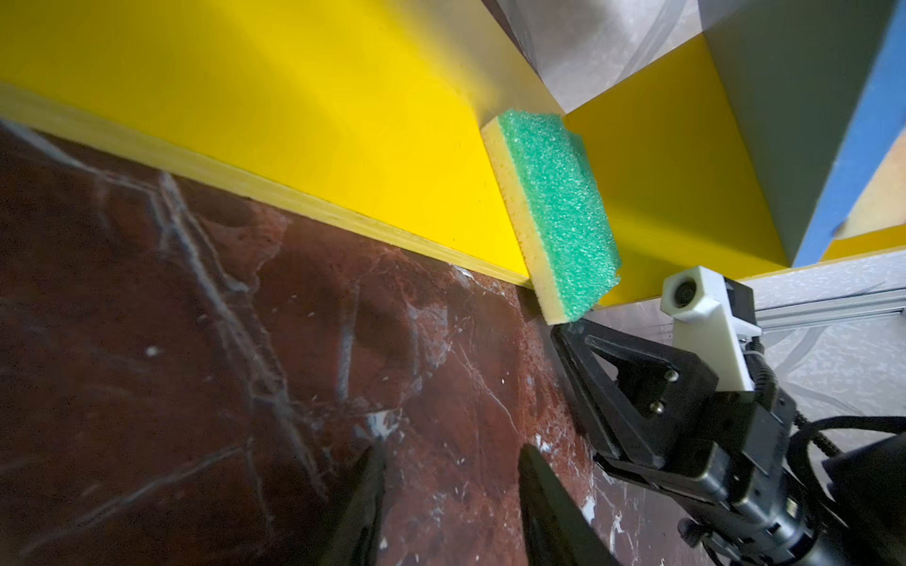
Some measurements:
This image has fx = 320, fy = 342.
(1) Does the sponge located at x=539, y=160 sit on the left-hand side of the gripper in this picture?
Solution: No.
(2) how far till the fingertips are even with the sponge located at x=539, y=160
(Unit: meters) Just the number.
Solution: 0.138
